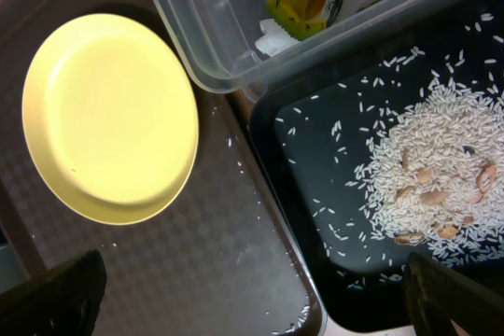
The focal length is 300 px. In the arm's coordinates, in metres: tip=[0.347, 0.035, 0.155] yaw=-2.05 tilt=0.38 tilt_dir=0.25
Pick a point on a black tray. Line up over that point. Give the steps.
Black tray: at (366, 311)
Going straight down, the gripper lands at: (302, 181)
Offset right in the picture ≈ 0.056 m
Offset up in the picture ≈ -0.105 m
Picture right, in the arm's axes = (cos(yaw), sin(yaw)) = (cos(-2.05), sin(-2.05)) = (-0.461, -0.887)
Picture up, in the arm's axes = (-sin(yaw), cos(yaw)) = (0.887, -0.461)
Move = offset right * picture right + offset up * picture up = 0.056 * (-0.461, -0.887) + (-0.105) * (0.887, -0.461) = (-0.119, -0.001) m
Goal = tip + move = (0.347, 0.035) + (-0.119, -0.001) = (0.228, 0.034) m
Length of the move = sqrt((-0.119)^2 + (-0.001)^2) = 0.119 m
Already lined up (within 0.02 m)? 0.119 >= 0.02, so no
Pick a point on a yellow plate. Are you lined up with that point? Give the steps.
Yellow plate: at (110, 125)
Going straight down, the gripper lands at: (302, 181)
Offset right in the picture ≈ -0.181 m
Offset up in the picture ≈ 0.045 m
Picture right, in the arm's axes = (cos(yaw), sin(yaw)) = (cos(-2.05), sin(-2.05)) = (-0.461, -0.887)
Picture up, in the arm's axes = (-sin(yaw), cos(yaw)) = (0.887, -0.461)
Move = offset right * picture right + offset up * picture up = -0.181 * (-0.461, -0.887) + 0.045 * (0.887, -0.461) = (0.123, 0.140) m
Goal = tip + move = (0.347, 0.035) + (0.123, 0.140) = (0.470, 0.175) m
Length of the move = sqrt(0.123^2 + 0.140^2) = 0.186 m
Lined up (within 0.02 m)? 0.186 >= 0.02, so no
